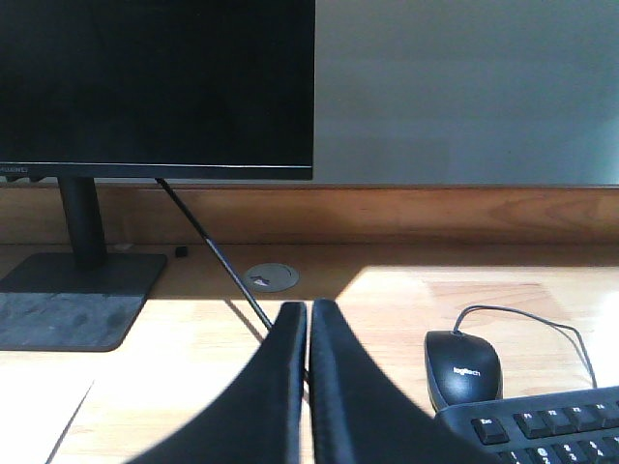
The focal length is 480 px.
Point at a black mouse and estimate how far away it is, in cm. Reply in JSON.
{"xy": [463, 365], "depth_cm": 40.2}
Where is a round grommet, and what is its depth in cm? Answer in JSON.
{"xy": [271, 278], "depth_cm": 58.0}
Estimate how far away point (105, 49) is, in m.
0.402
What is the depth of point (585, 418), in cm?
34.6
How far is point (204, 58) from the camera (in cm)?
40.5
